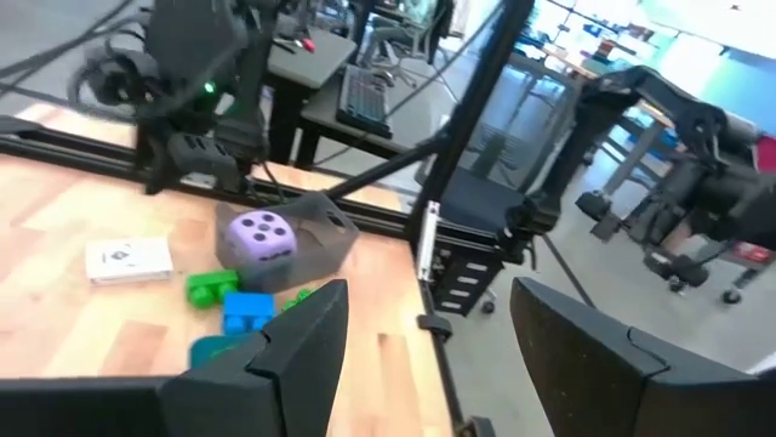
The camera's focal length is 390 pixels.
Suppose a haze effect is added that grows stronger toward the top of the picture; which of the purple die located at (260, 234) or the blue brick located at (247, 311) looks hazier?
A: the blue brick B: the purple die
B

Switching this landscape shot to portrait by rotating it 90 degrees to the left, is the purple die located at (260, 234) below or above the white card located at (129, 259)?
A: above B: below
A

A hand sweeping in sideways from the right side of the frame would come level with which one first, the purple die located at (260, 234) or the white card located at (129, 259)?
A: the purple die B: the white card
A

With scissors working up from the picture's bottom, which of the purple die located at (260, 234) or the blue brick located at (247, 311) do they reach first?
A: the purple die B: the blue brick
B

